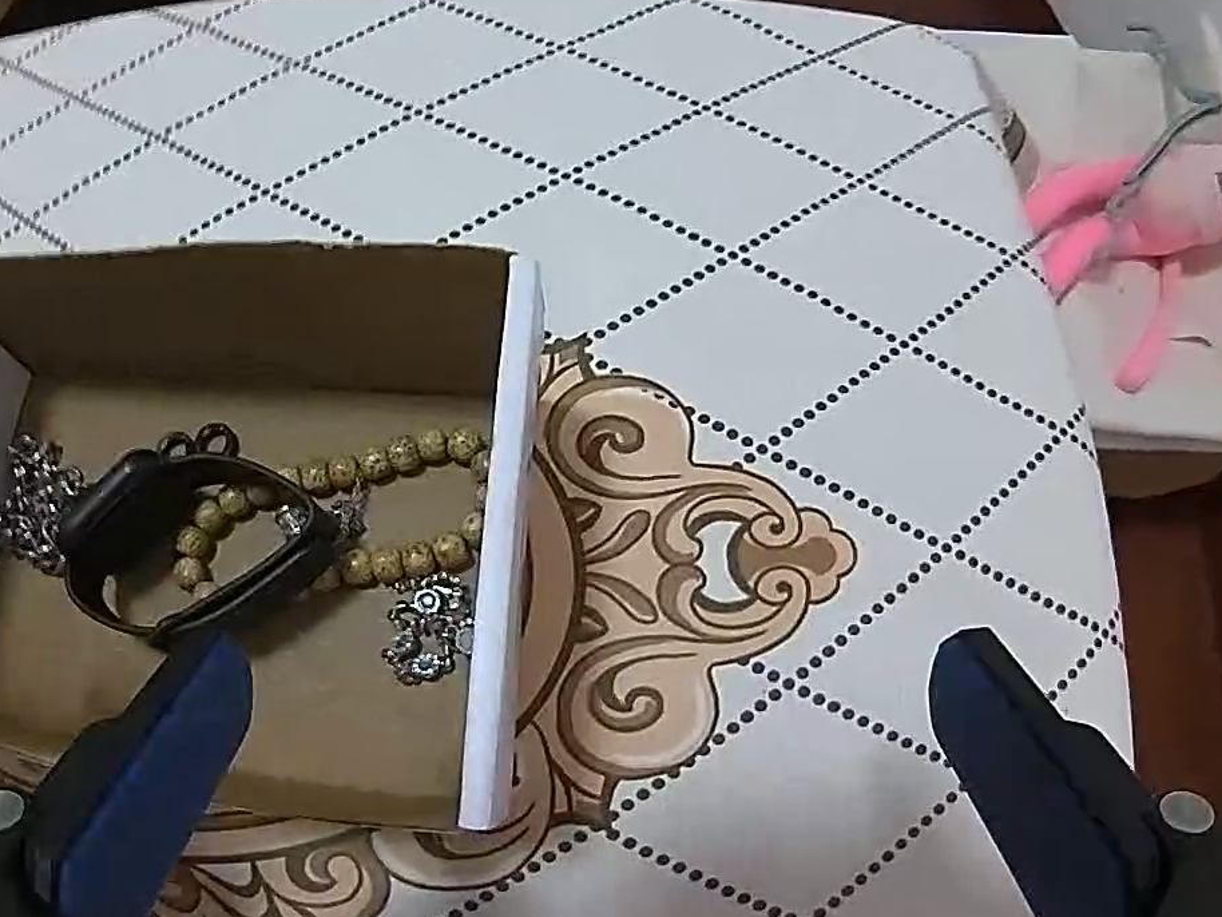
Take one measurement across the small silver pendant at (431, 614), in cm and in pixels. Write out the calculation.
Actual size ≈ 2.8 cm
Edge pixels: (421, 682), (438, 573)
Size in pixels = sqrt((438 - 421)^2 + (682 - 573)^2) = 110 px
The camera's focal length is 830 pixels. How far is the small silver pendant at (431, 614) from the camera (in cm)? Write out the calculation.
Depth = focal length * actual size / size in pixels = 830 * 2.8 / 110 = 21.1 cm
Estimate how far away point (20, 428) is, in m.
0.22
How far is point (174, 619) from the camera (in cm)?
18.3
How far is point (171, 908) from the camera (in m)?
0.17
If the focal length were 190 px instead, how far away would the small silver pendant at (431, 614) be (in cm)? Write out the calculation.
Depth = focal length * actual size / size in pixels = 190 * 2.8 / 110 = 4.8 cm
